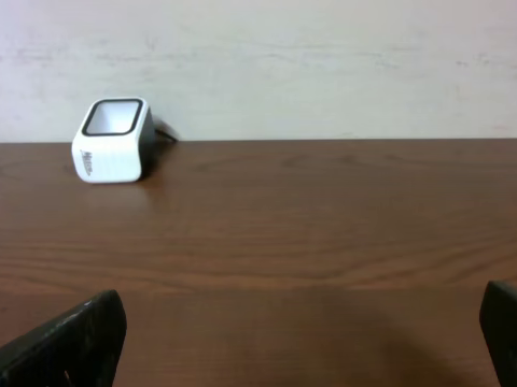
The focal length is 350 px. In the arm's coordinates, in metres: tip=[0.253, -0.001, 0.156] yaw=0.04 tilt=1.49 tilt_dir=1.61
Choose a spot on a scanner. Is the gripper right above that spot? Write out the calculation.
Scanner: pixel (113, 140)
Going straight down, the gripper lands: below the image
Error right in the image ≈ -0.244 m
Error up in the image ≈ 0.365 m
Image right, in the arm's axes = (cos(yaw), sin(yaw)) = (cos(0.04), sin(0.04)) = (0.999, 0.040)
Image up, in the arm's axes = (-sin(yaw), cos(yaw)) = (-0.040, 0.999)
Move = error right * image right + error up * image up = -0.244 * (0.999, 0.040) + 0.365 * (-0.040, 0.999) = (-0.258, 0.355) m
Goal = tip + move = (0.253, -0.001) + (-0.258, 0.355) = (-0.005, 0.354) m
Distance to move = sqrt((-0.258)^2 + 0.355^2) = 0.439 m
Lined up (within 0.02 m)? 0.439 >= 0.02, so no
